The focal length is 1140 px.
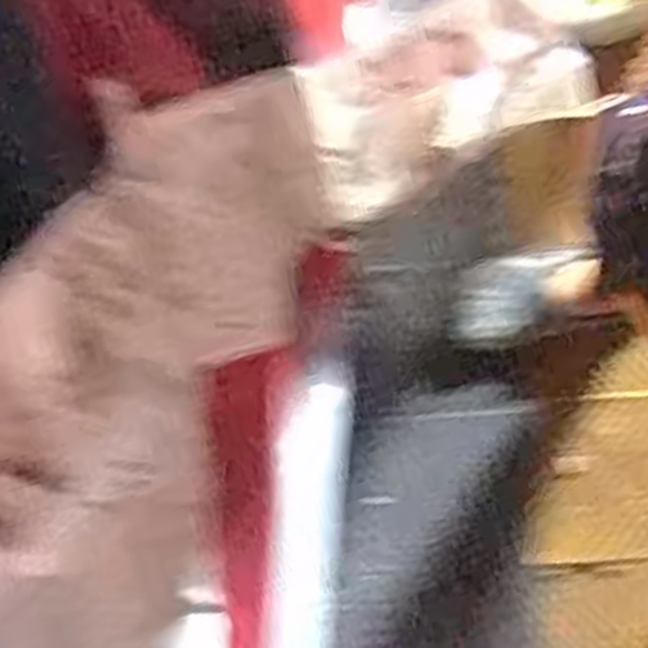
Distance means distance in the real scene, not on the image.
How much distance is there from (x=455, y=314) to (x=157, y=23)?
2.545ft

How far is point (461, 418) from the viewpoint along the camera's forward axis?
1400mm

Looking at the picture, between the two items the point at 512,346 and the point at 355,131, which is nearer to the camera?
the point at 355,131

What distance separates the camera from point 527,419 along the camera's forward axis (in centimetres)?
139.7

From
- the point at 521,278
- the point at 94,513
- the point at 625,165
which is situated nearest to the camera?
the point at 625,165

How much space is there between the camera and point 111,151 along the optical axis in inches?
27.68

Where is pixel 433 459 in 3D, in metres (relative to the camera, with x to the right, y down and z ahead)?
(0.135, 0.166, 1.399)

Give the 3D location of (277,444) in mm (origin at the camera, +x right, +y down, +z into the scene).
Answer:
(-44, 116, 1129)

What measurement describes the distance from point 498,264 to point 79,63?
0.823 m

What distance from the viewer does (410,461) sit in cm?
139.9

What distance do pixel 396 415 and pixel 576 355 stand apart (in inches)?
9.13

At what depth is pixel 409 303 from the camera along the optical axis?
143.2 cm

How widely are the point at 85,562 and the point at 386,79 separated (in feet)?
1.437

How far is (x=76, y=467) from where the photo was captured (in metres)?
0.824

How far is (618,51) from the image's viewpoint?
1.408 meters

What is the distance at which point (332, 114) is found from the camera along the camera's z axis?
0.726 metres

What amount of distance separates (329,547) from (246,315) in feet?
1.010

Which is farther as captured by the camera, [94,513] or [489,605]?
[489,605]

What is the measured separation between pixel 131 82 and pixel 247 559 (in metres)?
0.550

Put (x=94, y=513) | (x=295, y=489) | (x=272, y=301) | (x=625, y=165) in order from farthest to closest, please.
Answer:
(x=295, y=489)
(x=272, y=301)
(x=94, y=513)
(x=625, y=165)

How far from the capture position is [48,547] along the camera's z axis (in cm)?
82.8

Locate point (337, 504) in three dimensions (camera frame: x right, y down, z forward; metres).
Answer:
(0.014, 0.179, 1.154)

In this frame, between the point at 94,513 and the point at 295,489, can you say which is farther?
the point at 295,489
